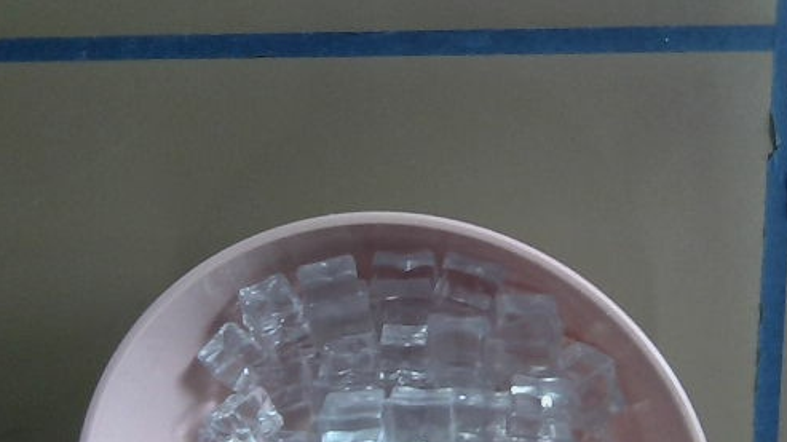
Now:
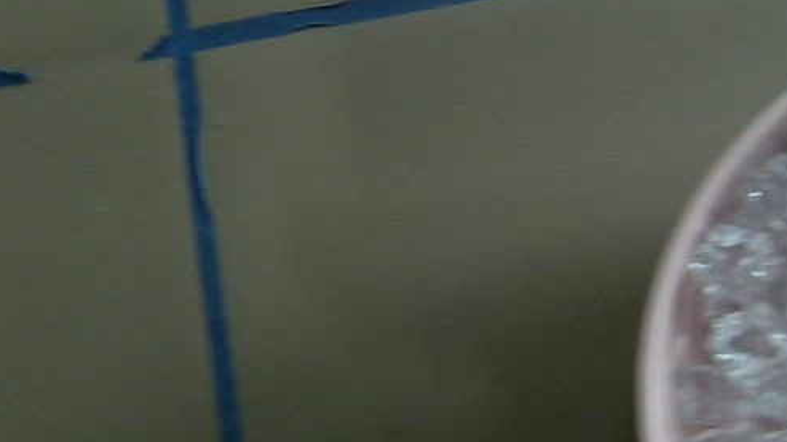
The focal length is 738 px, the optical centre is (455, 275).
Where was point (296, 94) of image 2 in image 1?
out of view
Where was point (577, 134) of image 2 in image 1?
[187, 196]
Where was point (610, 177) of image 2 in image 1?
[212, 239]
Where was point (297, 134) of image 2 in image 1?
out of view
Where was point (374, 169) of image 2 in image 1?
[10, 197]
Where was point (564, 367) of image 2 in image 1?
hidden
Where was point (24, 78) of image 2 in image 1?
out of view
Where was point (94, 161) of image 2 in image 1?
out of view
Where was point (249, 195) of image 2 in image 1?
out of view
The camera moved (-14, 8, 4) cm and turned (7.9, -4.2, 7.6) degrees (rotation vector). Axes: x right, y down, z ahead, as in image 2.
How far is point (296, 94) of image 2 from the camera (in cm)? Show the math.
Match in image 1: out of view, so can't triangulate
Depth by eye ≈ 30.6 cm
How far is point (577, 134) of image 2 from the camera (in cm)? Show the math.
Match in image 1: (187, 196)
Lens distortion: small
Without the rotation = (187, 196) rotated by (-7.9, 4.2, -7.6) degrees = (246, 330)
Parallax in x = 246 − 577 = -331 px
Pixels from centre = 246 − 455 = -209 px
Depth = (focal length × move right − pixels from centre × move ahead) / parallax = (738 × (-14) − (-209) × 4) / (-331) = (-10332 − (-836)) / (-331) = -9496 / (-331) = 28.7 cm
